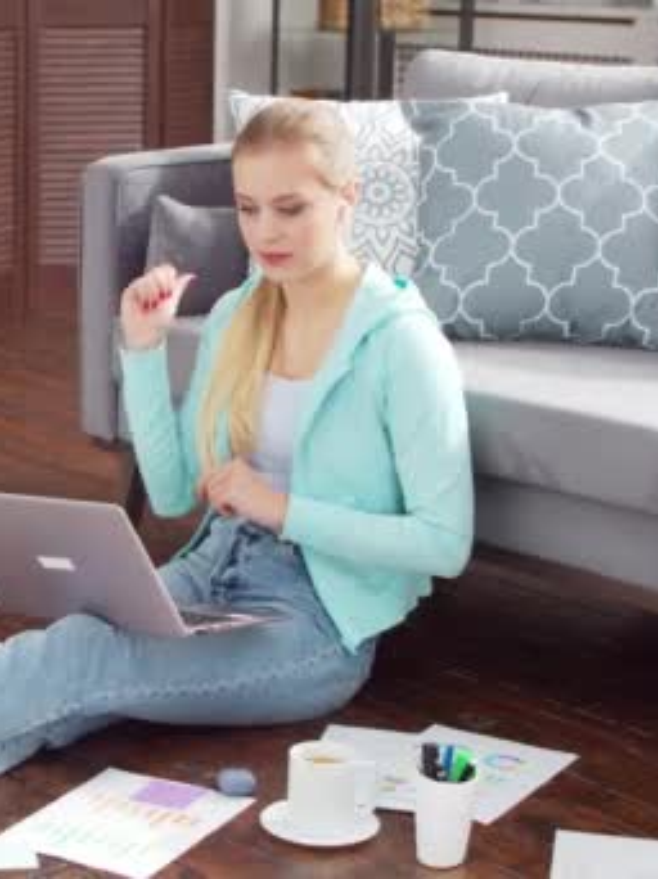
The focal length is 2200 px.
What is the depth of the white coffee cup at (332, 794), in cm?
260.0
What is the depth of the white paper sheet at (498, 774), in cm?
284.6
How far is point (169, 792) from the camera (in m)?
2.738
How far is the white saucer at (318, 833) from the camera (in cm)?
260.4
